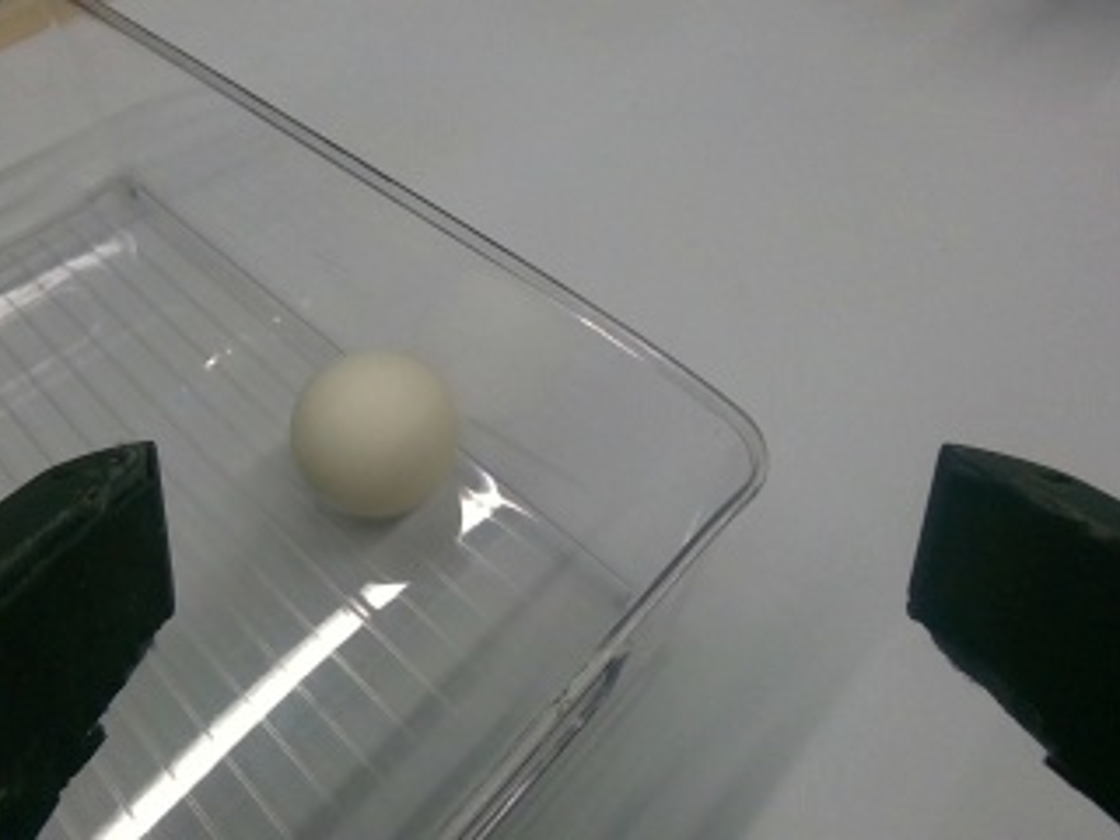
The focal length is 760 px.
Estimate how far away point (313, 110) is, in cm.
31.2
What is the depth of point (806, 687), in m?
0.177
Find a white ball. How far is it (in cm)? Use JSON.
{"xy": [376, 411], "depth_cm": 18.7}
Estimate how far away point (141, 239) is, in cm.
26.8
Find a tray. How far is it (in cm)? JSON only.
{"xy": [61, 257], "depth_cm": 26.3}
